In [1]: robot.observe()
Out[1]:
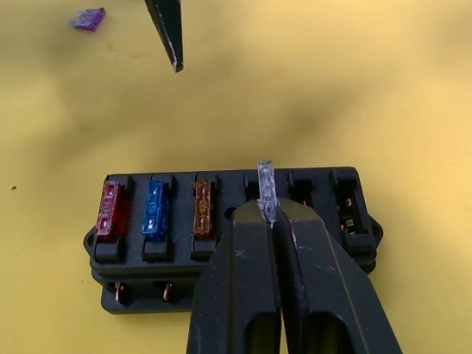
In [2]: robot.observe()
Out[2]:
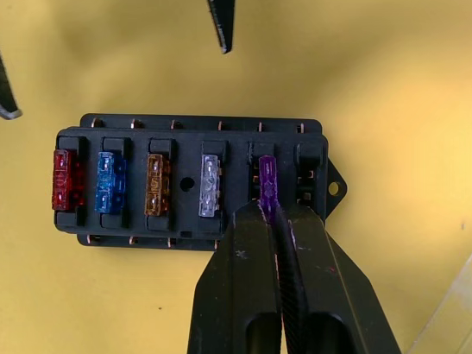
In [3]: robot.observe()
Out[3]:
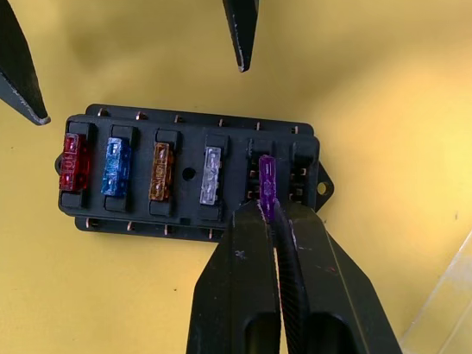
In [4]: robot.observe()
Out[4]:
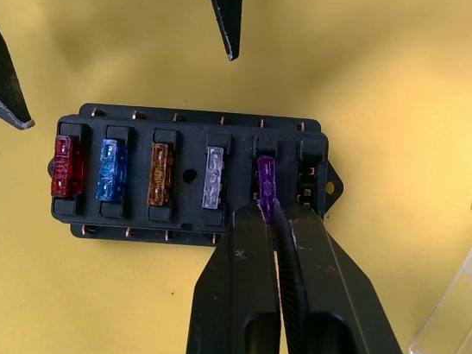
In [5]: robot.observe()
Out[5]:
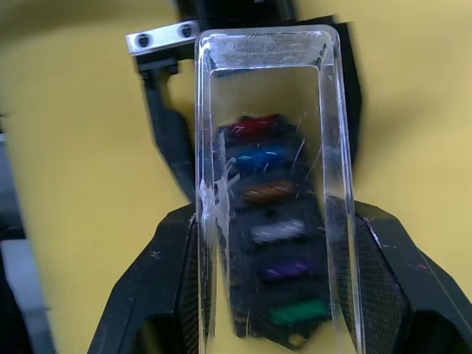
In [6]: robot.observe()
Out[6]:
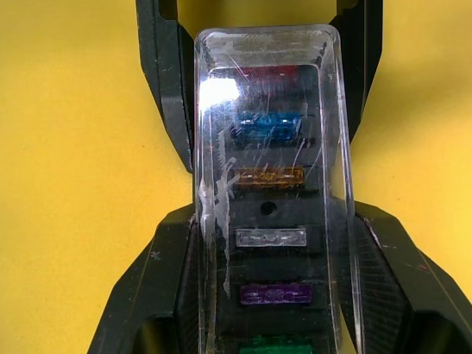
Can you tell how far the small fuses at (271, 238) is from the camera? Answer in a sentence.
Seen from the camera, the small fuses at (271, 238) lie at a depth of 0.085 meters.

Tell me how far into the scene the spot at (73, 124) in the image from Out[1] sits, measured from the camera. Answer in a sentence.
Looking through the camera, the spot at (73, 124) in the image from Out[1] is about 0.171 meters away.

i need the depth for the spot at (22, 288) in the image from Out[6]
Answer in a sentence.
The spot at (22, 288) in the image from Out[6] appears at a camera distance of 0.126 meters.

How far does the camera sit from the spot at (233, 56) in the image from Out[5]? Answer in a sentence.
The spot at (233, 56) in the image from Out[5] has a depth from the camera of 0.102 meters.

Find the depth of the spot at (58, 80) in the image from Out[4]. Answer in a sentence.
The distance between the camera and the spot at (58, 80) in the image from Out[4] comes out to 0.142 meters.

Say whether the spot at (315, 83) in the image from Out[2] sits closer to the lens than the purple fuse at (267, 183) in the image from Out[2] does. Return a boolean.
False

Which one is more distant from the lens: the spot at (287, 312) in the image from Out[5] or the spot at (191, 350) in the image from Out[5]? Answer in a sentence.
As for the spot at (287, 312) in the image from Out[5] and the spot at (191, 350) in the image from Out[5], the farther away is the spot at (287, 312) in the image from Out[5].

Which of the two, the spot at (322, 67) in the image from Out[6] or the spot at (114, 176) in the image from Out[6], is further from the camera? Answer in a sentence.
Of the two, the spot at (322, 67) in the image from Out[6] and the spot at (114, 176) in the image from Out[6], the farther is the spot at (114, 176) in the image from Out[6].

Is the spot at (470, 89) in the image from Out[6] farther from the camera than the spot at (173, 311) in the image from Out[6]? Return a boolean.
True

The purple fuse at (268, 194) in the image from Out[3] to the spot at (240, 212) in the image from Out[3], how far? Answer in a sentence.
Taking depth into account, the purple fuse at (268, 194) in the image from Out[3] and the spot at (240, 212) in the image from Out[3] are 0.020 meters apart.

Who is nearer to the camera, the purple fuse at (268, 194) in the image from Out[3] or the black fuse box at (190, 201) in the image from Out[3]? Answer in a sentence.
Measured from the camera, the closer of the purple fuse at (268, 194) in the image from Out[3] and the black fuse box at (190, 201) in the image from Out[3] is the purple fuse.

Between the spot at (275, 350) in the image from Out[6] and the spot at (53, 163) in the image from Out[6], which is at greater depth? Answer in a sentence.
Between the spot at (275, 350) in the image from Out[6] and the spot at (53, 163) in the image from Out[6], the one lying at greater depth is the spot at (53, 163) in the image from Out[6].

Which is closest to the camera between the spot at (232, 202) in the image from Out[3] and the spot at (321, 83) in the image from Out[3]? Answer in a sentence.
When the spot at (232, 202) in the image from Out[3] and the spot at (321, 83) in the image from Out[3] are compared by distance to the camera, the closer is the spot at (232, 202) in the image from Out[3].

